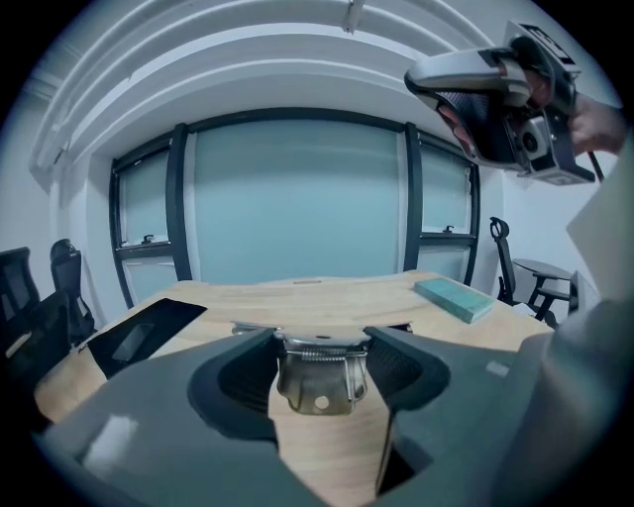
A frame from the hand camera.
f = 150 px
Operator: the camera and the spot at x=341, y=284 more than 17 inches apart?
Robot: yep
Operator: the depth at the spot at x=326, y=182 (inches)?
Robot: 35.9 inches
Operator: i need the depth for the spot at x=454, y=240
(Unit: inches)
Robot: 41.9 inches
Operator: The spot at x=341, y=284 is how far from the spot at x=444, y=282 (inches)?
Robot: 16.3 inches
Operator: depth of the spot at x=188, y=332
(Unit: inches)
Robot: 11.1 inches
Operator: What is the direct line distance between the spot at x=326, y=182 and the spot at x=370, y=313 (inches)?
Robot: 32.6 inches
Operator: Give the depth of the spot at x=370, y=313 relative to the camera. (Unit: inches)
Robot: 15.6 inches
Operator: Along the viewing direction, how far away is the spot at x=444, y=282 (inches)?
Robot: 18.5 inches
